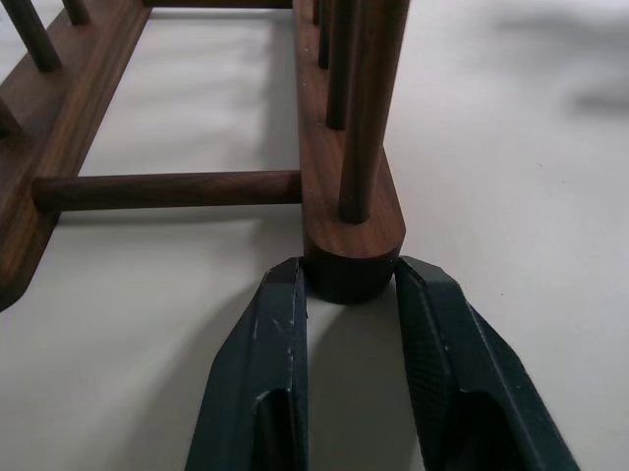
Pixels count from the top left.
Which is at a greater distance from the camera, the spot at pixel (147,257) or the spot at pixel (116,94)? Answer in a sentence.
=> Between the spot at pixel (116,94) and the spot at pixel (147,257), the one that lies farther from the camera is the spot at pixel (116,94).
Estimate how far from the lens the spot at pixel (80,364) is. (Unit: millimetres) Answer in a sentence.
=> The camera's distance to the spot at pixel (80,364) comes out to 93 mm.
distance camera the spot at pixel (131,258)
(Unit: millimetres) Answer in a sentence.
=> The picture puts the spot at pixel (131,258) at a depth of 114 mm.
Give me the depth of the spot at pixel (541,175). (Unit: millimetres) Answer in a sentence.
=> The spot at pixel (541,175) lies at roughly 147 mm from the camera.
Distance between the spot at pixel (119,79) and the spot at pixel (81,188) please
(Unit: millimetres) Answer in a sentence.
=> The Euclidean distance from the spot at pixel (119,79) to the spot at pixel (81,188) measures 93 mm.
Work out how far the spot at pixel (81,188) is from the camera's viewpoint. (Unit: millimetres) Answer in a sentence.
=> The range from the camera to the spot at pixel (81,188) is 110 mm.
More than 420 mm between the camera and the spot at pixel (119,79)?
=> No
